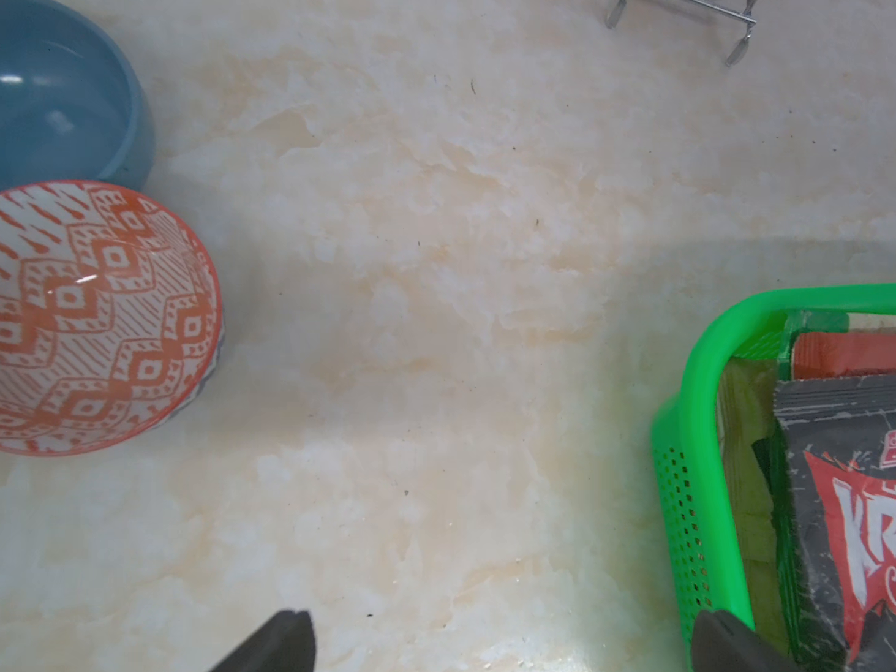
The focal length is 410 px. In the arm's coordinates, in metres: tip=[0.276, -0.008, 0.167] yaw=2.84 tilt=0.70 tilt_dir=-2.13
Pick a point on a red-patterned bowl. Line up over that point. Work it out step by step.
Red-patterned bowl: pixel (60, 318)
Where the gripper would land: (434, 536)
Error right in the picture: about -0.187 m
Error up in the picture: about 0.104 m
Picture right, in the arm's axes = (cos(yaw), sin(yaw)) = (cos(2.84), sin(2.84)) = (-0.955, 0.297)
Picture up, in the arm's axes = (-sin(yaw), cos(yaw)) = (-0.297, -0.955)
Move = error right * picture right + error up * picture up = -0.187 * (-0.955, 0.297) + 0.104 * (-0.297, -0.955) = (0.148, -0.155) m
New position = tip + move = (0.276, -0.008) + (0.148, -0.155) = (0.424, -0.163) m
Length of the move = sqrt(0.148^2 + (-0.155)^2) = 0.214 m
Already lined up (within 0.02 m)? 0.214 >= 0.02, so no
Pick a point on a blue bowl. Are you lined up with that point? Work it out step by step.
Blue bowl: pixel (15, 108)
Where the gripper would land: (434, 536)
Error right in the picture: about -0.230 m
Error up in the picture: about 0.214 m
Picture right, in the arm's axes = (cos(yaw), sin(yaw)) = (cos(2.84), sin(2.84)) = (-0.955, 0.297)
Picture up, in the arm's axes = (-sin(yaw), cos(yaw)) = (-0.297, -0.955)
Move = error right * picture right + error up * picture up = -0.230 * (-0.955, 0.297) + 0.214 * (-0.297, -0.955) = (0.156, -0.273) m
New position = tip + move = (0.276, -0.008) + (0.156, -0.273) = (0.432, -0.281) m
Length of the move = sqrt(0.156^2 + (-0.273)^2) = 0.314 m
Lined up (within 0.02 m)? 0.314 >= 0.02, so no
